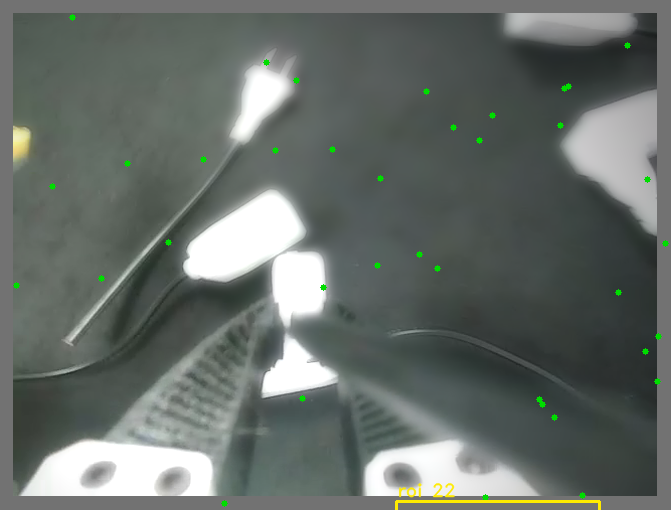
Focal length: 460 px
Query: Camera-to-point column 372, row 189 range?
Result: roughly 22.6 cm
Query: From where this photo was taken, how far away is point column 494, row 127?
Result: roughly 22.8 cm
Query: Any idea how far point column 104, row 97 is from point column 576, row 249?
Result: roughly 25.7 cm
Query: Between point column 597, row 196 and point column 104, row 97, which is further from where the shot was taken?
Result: point column 104, row 97
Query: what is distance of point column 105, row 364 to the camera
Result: roughly 21.7 cm
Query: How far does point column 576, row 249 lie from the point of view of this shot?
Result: roughly 20.9 cm
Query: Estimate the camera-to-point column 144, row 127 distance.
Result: roughly 24.8 cm
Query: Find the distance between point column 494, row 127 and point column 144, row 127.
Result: roughly 18.3 cm
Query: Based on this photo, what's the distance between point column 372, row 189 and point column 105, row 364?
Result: roughly 15.3 cm
